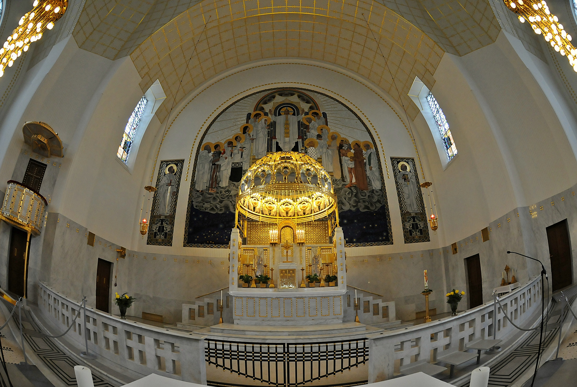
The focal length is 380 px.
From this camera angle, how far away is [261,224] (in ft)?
47.3

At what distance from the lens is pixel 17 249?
909 centimetres

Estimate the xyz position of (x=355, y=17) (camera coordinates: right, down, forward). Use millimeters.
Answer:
(2407, -6292, 13562)

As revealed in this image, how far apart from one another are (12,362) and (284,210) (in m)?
9.00

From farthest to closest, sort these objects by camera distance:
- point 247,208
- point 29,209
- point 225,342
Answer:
1. point 247,208
2. point 29,209
3. point 225,342

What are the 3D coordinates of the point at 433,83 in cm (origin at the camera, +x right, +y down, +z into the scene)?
(496, -376, 1300)

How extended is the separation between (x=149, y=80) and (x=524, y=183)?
1243 cm

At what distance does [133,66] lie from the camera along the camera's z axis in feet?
40.3

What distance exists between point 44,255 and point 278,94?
1078cm

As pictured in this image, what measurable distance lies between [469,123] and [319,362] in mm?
9418

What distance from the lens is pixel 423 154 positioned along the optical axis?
15.2 metres

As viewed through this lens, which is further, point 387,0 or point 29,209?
point 387,0

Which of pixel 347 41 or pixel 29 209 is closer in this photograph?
pixel 29 209

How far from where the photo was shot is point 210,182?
15102 mm

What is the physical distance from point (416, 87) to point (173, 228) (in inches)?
423

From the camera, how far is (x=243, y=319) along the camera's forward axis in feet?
36.3

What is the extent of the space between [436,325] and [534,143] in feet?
21.5

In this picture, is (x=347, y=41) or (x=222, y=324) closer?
(x=222, y=324)

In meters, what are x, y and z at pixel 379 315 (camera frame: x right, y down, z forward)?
(2.98, 4.00, 12.41)

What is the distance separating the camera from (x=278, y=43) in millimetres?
15789

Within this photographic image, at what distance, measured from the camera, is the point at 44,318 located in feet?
27.1

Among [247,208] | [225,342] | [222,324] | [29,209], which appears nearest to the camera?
[225,342]

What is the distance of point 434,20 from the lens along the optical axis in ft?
39.4
